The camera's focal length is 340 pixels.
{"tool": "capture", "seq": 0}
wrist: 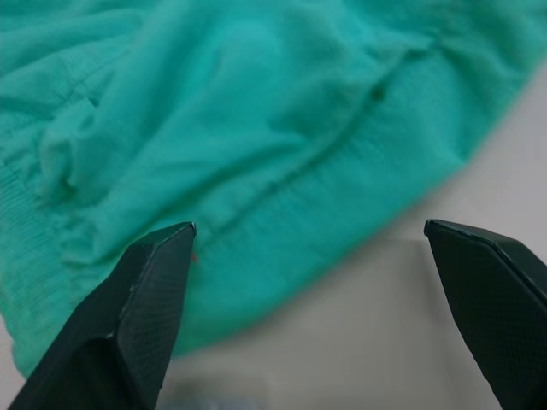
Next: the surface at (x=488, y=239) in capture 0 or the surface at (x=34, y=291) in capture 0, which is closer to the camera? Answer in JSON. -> {"answer": "surface at (x=488, y=239) in capture 0"}
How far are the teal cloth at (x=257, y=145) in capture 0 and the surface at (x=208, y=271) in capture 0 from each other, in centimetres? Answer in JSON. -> {"answer_cm": 4.0}
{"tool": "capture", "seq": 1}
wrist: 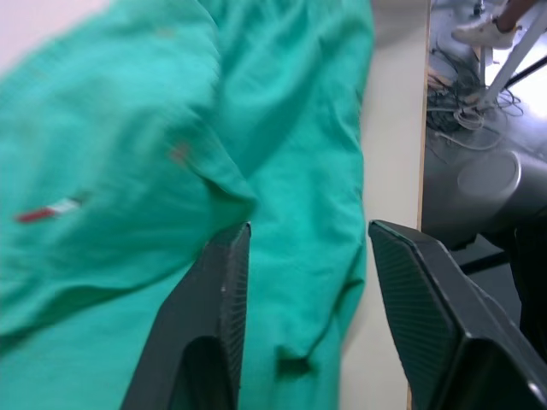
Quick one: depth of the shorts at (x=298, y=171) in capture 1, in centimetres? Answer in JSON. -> {"answer_cm": 18.9}
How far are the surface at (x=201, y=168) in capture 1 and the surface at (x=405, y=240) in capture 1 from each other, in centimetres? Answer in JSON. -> {"answer_cm": 9.3}
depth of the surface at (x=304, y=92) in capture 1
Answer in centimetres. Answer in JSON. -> {"answer_cm": 20.6}
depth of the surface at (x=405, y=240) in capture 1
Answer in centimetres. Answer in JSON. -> {"answer_cm": 7.8}
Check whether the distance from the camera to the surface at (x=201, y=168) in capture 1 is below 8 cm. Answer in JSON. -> {"answer": false}
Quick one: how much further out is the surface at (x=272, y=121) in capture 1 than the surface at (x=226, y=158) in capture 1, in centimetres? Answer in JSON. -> {"answer_cm": 3.5}
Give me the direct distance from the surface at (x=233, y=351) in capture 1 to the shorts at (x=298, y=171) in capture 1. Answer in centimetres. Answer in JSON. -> {"answer_cm": 13.6}
